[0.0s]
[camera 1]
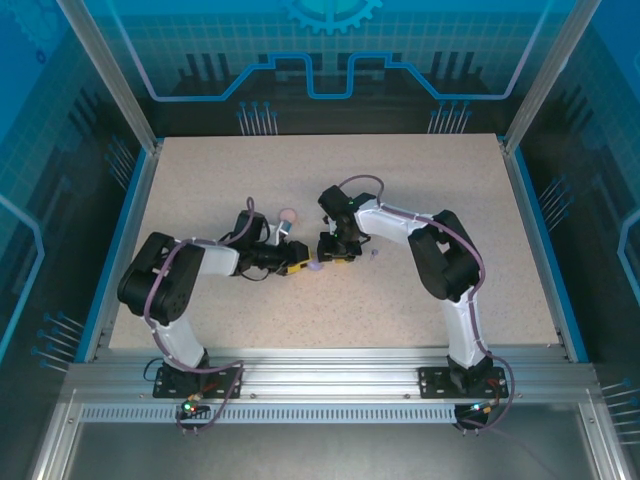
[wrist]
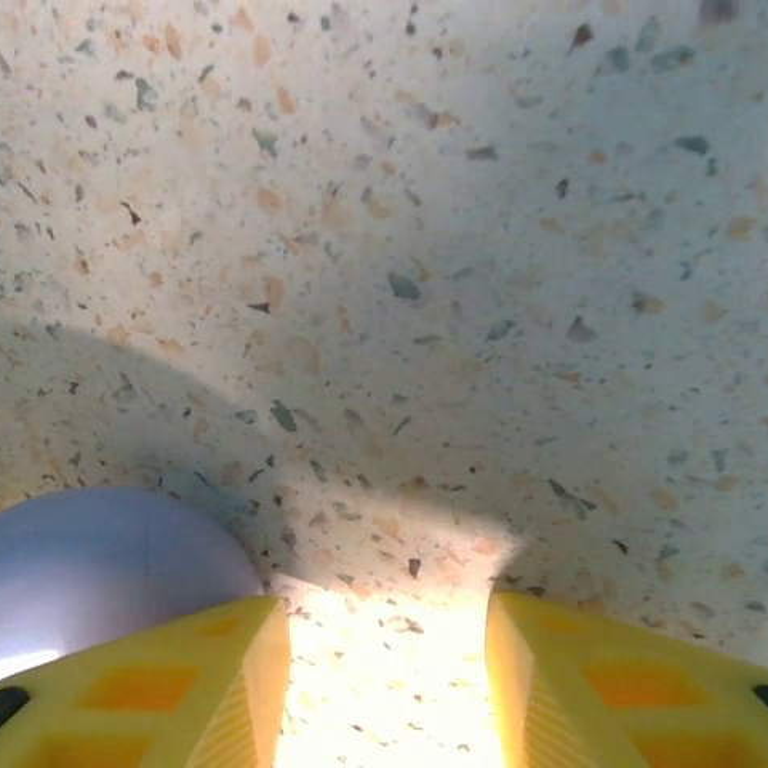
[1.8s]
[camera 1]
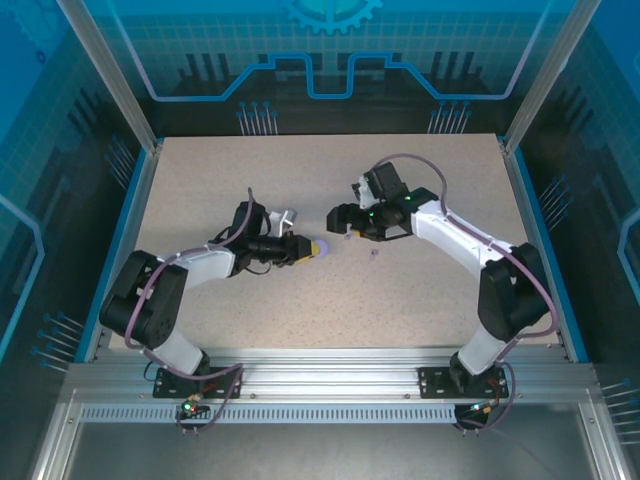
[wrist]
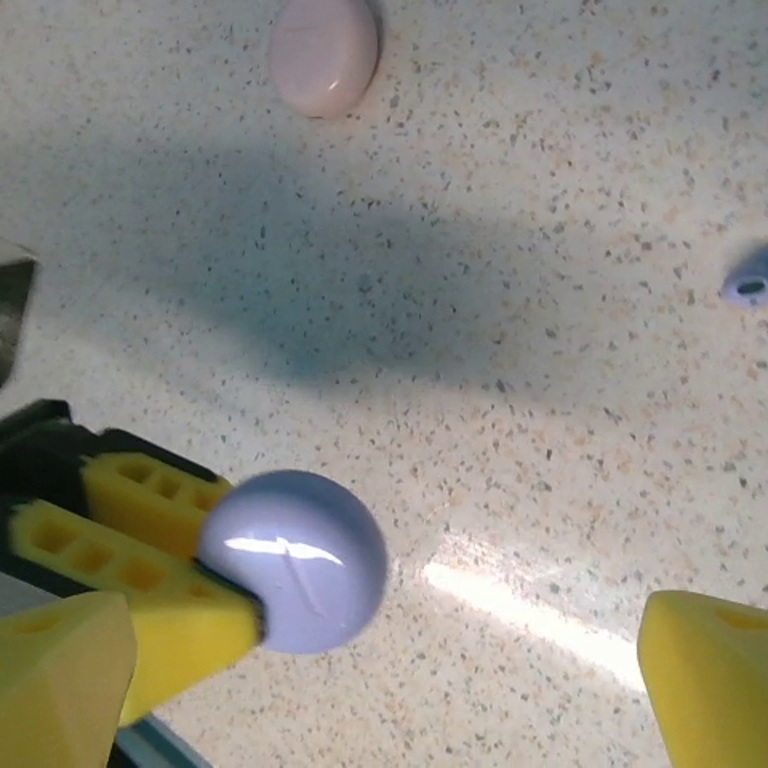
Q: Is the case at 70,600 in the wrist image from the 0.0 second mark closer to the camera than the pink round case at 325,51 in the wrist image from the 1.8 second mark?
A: yes
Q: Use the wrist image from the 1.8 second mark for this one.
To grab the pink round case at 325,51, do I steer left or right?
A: left
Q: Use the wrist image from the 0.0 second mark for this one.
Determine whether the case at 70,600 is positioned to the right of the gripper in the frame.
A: no
